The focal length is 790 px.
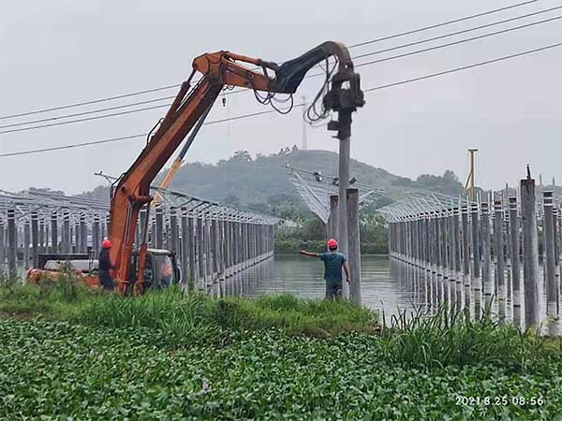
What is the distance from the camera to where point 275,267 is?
4966 centimetres

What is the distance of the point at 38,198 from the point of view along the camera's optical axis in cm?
2873

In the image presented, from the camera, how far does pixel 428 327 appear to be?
27.7 ft

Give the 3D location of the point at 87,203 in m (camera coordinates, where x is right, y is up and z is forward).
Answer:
(-7.75, 0.28, 31.72)

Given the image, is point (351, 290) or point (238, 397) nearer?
point (238, 397)

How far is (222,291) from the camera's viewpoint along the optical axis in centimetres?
2916

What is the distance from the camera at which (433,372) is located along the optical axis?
24.8ft

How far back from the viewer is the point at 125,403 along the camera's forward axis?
6.14 metres

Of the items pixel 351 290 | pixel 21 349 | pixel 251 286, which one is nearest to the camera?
pixel 21 349

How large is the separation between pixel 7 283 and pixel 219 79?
5859 millimetres

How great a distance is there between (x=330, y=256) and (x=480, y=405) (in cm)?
799

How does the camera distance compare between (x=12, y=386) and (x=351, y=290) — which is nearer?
(x=12, y=386)

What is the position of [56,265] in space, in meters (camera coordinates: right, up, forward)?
(-5.24, -1.28, 18.52)

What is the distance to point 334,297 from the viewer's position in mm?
13891

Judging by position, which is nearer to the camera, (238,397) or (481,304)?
(238,397)

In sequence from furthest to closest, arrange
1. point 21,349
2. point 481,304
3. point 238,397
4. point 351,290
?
point 481,304, point 351,290, point 21,349, point 238,397

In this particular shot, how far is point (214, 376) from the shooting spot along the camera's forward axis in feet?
24.2

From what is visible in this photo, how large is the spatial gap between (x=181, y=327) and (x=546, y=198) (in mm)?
11327

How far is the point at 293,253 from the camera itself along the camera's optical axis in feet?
222

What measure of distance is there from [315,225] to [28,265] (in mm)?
39332

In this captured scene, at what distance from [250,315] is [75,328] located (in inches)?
98.2

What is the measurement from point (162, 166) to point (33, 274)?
4.13 meters

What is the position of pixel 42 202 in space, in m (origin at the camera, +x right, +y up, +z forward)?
(-8.30, 0.28, 27.58)
